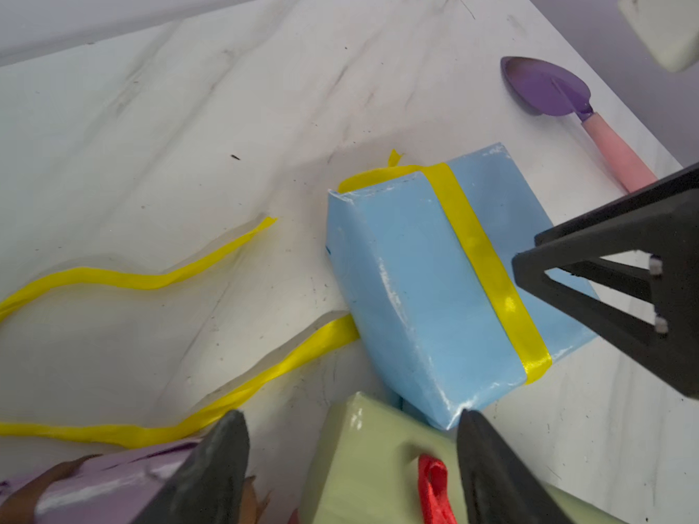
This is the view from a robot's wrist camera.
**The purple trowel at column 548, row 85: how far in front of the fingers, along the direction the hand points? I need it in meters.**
0.338 m in the pointing direction.

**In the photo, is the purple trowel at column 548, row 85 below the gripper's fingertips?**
No.

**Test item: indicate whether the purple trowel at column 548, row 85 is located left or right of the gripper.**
Hmm, right.

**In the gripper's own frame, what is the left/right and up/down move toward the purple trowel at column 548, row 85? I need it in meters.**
Shift 0.202 m to the right and 0.048 m up.

